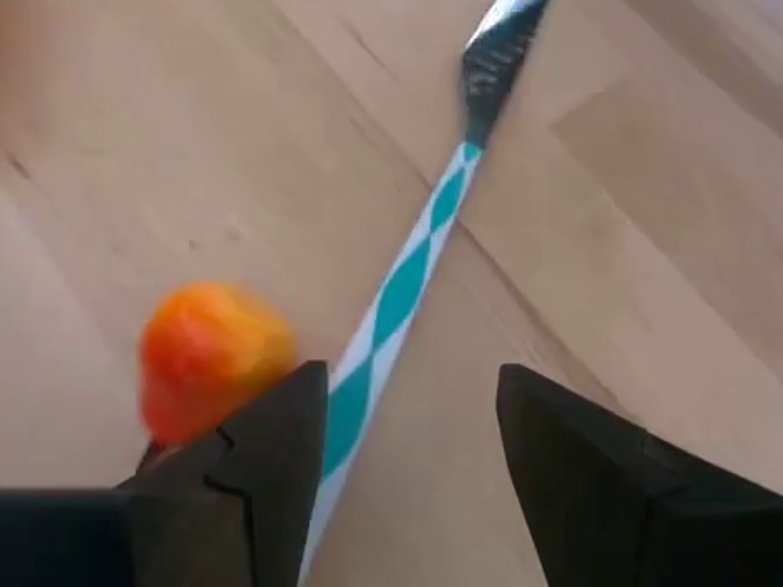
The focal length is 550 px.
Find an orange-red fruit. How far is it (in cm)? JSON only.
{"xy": [203, 362], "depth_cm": 10.6}
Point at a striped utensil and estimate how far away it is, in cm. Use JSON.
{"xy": [402, 295], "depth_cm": 14.0}
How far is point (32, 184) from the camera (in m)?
0.134
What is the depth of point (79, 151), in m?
0.139
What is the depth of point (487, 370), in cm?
13.8
